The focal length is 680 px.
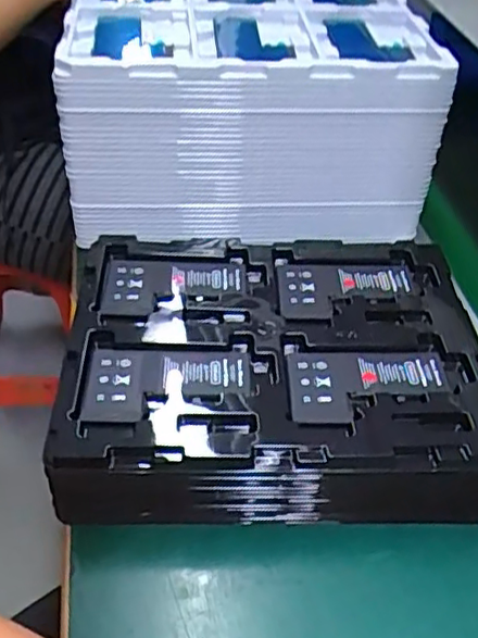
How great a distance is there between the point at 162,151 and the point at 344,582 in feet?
1.220

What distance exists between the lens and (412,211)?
637mm

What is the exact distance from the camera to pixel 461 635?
0.381m

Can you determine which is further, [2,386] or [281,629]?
[2,386]

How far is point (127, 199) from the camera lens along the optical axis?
0.597 m

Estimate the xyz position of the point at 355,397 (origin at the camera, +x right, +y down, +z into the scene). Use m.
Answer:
(0.074, 0.050, 0.425)

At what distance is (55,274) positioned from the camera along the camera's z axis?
104.7 centimetres

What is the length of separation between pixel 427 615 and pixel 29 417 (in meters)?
1.077

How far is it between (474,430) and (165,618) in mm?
209

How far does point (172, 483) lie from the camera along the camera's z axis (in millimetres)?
388

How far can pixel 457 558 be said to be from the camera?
415 mm

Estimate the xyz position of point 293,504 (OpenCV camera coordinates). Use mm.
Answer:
(34, 114, 411)

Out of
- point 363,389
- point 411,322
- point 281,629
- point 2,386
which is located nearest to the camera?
point 281,629

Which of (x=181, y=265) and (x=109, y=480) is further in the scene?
(x=181, y=265)

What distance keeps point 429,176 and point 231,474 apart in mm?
362

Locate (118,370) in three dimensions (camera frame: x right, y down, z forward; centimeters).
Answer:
(-7.7, 3.3, 43.3)

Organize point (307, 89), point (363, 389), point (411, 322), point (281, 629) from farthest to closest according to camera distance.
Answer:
point (307, 89) > point (411, 322) > point (363, 389) > point (281, 629)

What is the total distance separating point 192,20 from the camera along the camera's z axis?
0.632m

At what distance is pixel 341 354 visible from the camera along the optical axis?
0.453 meters

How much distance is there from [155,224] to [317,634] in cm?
37.6

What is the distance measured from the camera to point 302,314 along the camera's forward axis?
0.488m

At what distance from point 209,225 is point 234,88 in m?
0.124

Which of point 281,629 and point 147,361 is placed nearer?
point 281,629
